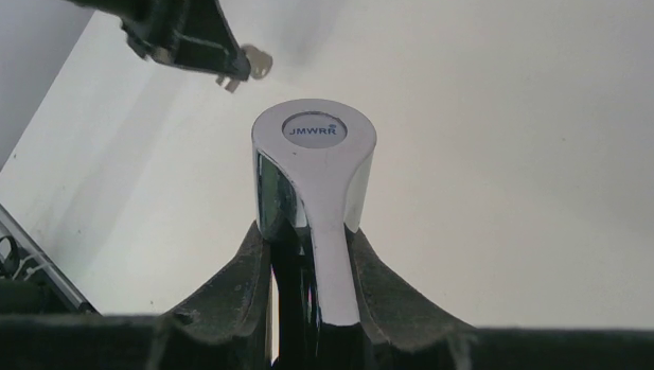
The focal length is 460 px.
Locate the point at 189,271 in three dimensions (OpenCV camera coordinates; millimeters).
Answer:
(-136, 85, 447)

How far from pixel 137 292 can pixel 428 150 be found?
1.071 feet

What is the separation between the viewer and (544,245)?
0.316 meters

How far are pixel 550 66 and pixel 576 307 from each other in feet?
0.584

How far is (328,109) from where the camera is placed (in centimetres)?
11.2

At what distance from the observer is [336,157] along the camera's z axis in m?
0.102

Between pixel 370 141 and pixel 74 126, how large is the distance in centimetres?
61.8

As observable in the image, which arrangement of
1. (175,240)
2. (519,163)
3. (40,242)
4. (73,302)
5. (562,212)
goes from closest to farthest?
(562,212), (519,163), (175,240), (73,302), (40,242)

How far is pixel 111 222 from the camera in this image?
0.519 meters

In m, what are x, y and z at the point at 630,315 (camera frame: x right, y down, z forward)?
(0.186, 0.080, 0.284)

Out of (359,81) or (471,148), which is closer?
(471,148)

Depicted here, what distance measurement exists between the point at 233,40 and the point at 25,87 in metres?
0.515

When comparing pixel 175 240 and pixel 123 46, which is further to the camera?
pixel 123 46

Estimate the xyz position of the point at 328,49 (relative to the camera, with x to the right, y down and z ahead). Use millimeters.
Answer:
(1, -135, 451)

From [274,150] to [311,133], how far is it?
1.0cm

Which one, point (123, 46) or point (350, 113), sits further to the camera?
point (123, 46)

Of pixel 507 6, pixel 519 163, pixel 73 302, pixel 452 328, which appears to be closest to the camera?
pixel 452 328

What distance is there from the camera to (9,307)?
469mm

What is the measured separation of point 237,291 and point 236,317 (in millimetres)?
13

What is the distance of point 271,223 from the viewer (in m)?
0.113

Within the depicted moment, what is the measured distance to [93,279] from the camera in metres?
0.504

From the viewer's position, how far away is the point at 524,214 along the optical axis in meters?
0.328

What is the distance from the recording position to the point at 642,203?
298 millimetres
